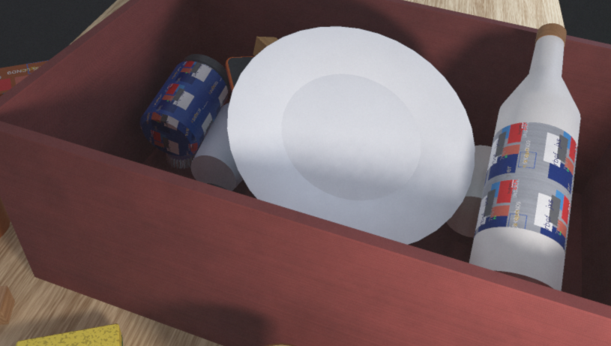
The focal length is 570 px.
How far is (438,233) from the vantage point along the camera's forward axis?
0.72 m

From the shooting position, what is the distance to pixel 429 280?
16.55 inches

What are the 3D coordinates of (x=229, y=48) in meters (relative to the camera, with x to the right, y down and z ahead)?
(-0.112, -0.182, 0.839)

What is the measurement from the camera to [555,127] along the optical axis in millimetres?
518

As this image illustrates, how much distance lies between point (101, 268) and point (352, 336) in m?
0.26

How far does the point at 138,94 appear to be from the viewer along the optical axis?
2.377 feet

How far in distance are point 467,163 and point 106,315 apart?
0.41m

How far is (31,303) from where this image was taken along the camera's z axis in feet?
2.03

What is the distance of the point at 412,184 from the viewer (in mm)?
557

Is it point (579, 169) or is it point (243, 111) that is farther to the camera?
point (579, 169)

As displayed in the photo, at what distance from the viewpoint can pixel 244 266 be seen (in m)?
0.49

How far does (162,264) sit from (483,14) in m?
0.91

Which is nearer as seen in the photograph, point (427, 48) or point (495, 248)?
point (495, 248)

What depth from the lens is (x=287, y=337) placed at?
540 millimetres

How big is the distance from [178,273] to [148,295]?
6.8cm

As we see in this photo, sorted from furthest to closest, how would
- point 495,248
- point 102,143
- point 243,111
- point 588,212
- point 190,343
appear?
point 588,212 → point 102,143 → point 190,343 → point 243,111 → point 495,248

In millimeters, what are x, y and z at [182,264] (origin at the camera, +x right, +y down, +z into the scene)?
(-112, 83, 522)
